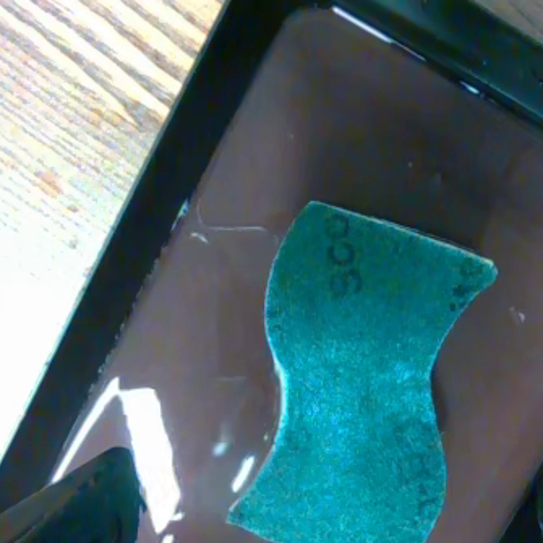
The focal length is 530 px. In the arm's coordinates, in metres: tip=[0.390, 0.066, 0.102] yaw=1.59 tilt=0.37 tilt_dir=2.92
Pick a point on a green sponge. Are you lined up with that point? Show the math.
Green sponge: pixel (354, 381)
Spot straight below the gripper: (315, 370)
Offset right in the picture ≈ 0.012 m
Offset up in the picture ≈ -0.004 m
Picture right, in the arm's axes = (cos(yaw), sin(yaw)) = (cos(1.59), sin(1.59)) = (-0.019, 1.000)
Picture up, in the arm's axes = (-sin(yaw), cos(yaw)) = (-1.000, -0.019)
Move = offset right · picture right + offset up · picture up = 0.012 · (-0.019, 1.000) + (-0.004) · (-1.000, -0.019) = (0.004, 0.012) m
Target = tip + move = (0.390, 0.066) + (0.004, 0.012) = (0.394, 0.078) m
Length of the move = √(0.004² + 0.012²) = 0.013 m
Lined up (within 0.02 m)? 0.013 < 0.02, so yes
